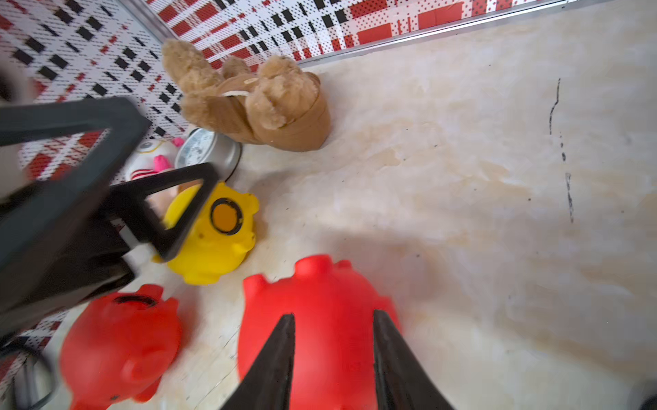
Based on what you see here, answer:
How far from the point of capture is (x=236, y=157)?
435 mm

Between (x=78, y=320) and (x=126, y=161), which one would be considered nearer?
(x=126, y=161)

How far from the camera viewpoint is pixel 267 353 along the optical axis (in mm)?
74

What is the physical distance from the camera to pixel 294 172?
35.4cm

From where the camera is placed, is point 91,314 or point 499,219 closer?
point 499,219

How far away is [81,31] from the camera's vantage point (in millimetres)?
502

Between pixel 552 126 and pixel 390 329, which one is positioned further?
pixel 552 126

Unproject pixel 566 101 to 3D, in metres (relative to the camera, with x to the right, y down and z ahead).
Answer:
(0.229, -0.090, 0.222)

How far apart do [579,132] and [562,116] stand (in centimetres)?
2.2

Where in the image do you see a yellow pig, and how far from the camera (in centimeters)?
[220,255], 27.3 centimeters

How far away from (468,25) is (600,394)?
1.352 feet

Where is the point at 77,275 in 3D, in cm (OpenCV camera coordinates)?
(-12.3, 3.4, 11.1)

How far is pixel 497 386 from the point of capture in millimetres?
161

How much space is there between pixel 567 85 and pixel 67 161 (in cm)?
86.7

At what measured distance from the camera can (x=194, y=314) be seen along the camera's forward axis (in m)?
0.322

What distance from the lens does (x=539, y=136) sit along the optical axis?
21.9 centimetres

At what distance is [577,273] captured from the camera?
16.7cm

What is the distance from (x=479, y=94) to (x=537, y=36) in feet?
0.306
